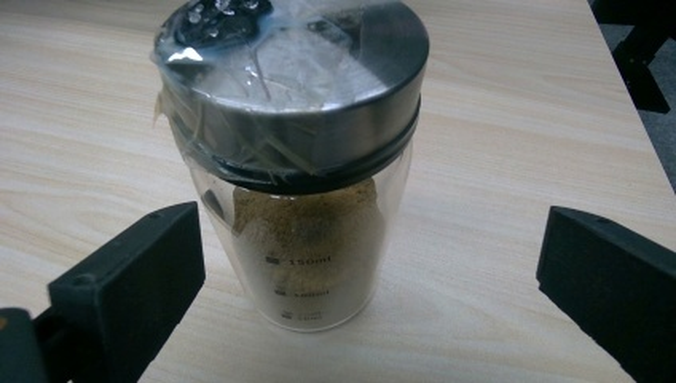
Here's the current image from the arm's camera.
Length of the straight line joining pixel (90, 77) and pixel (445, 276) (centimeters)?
22.9 cm
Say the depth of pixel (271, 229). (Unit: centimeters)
6.4 cm
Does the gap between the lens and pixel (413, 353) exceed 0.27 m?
no
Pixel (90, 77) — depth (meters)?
0.208 m
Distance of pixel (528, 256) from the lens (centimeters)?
13.5 cm
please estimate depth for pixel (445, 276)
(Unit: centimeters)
13.0 cm
